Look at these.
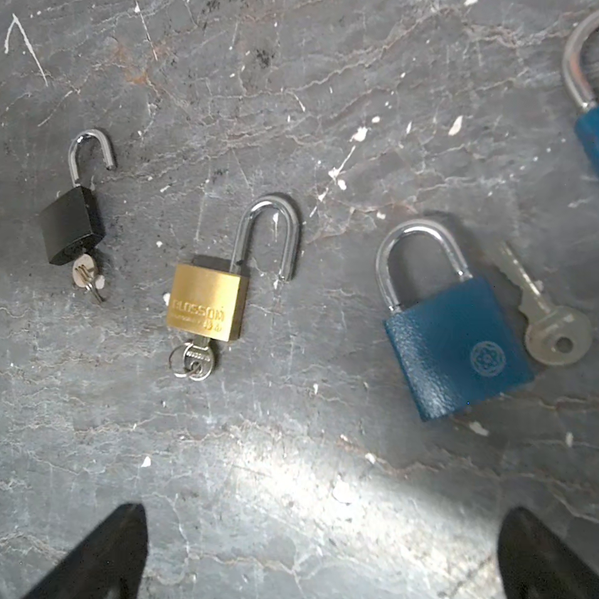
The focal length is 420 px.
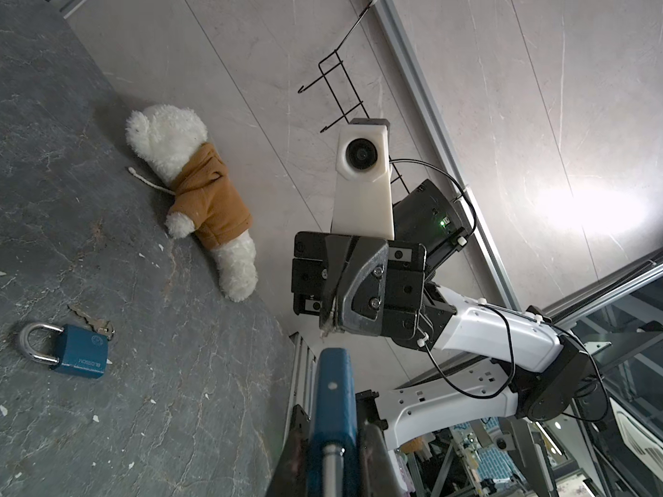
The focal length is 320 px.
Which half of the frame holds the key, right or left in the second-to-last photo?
Right.
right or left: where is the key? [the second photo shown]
Left.
